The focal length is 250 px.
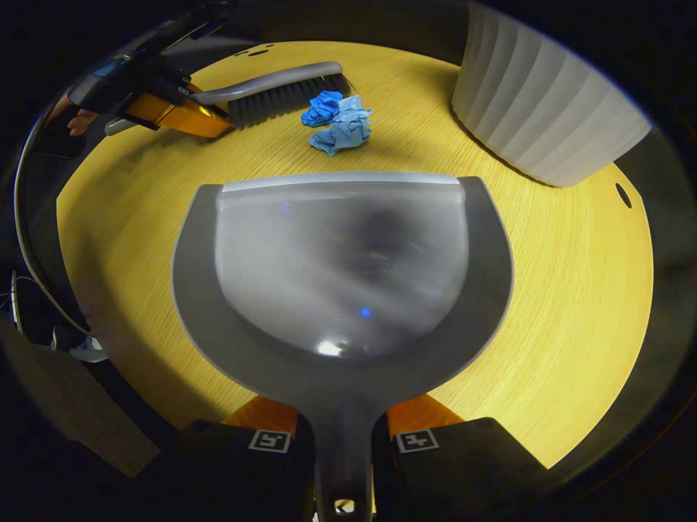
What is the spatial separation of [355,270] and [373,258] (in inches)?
0.59

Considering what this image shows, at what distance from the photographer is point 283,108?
0.652ft

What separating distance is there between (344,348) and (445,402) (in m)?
0.086

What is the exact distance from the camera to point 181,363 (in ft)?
0.466

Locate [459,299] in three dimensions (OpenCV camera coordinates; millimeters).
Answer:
(73, 28, 144)

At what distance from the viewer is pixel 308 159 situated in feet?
0.621

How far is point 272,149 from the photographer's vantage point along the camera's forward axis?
19.5cm

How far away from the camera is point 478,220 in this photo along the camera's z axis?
0.491ft

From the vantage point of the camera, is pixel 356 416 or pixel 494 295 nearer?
pixel 356 416

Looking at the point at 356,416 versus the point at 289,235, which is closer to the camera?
the point at 356,416

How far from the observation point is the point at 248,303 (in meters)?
0.146

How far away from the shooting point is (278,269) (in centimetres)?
15.4

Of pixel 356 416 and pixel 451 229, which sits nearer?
pixel 356 416

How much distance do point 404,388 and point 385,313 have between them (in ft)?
0.185

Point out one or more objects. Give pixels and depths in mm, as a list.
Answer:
- dustpan [341, 277]: 153 mm
- trash [338, 120]: 166 mm

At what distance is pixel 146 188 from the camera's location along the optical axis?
199 mm

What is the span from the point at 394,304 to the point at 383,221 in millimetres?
64

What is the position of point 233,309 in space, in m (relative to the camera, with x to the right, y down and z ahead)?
(-0.077, 0.036, 0.143)
